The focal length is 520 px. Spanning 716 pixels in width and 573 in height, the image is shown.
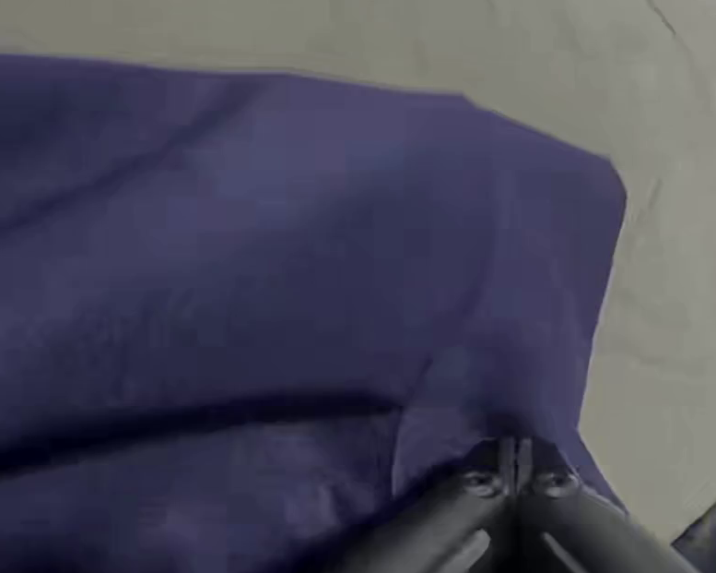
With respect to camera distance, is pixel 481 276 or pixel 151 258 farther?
pixel 481 276

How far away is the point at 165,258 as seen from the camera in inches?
5.02

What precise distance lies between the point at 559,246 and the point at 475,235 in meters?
0.036

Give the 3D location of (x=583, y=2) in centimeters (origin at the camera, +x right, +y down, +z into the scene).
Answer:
(12.1, -16.3, 24.9)

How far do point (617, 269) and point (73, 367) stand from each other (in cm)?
19.7

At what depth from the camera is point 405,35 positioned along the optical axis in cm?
19.8

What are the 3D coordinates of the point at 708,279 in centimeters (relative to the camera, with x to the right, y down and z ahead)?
(17.1, -0.1, 21.9)

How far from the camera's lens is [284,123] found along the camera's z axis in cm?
14.9

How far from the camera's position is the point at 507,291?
157 mm

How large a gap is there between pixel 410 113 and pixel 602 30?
0.547ft

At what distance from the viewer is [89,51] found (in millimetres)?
154

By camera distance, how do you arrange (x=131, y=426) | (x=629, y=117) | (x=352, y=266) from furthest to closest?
(x=629, y=117)
(x=352, y=266)
(x=131, y=426)

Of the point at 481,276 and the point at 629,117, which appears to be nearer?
the point at 481,276

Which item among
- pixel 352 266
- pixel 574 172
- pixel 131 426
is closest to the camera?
pixel 131 426

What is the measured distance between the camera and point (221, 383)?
0.129 meters

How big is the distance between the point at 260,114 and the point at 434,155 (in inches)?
2.20

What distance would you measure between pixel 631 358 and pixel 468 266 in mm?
91

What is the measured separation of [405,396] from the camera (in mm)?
141

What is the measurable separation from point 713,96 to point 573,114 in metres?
0.151

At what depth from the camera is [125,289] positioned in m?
0.123

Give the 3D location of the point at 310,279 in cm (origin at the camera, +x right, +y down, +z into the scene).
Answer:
(-1.3, -0.2, 14.0)

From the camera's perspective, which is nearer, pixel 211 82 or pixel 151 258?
pixel 151 258

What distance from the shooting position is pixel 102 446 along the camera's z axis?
0.117 metres
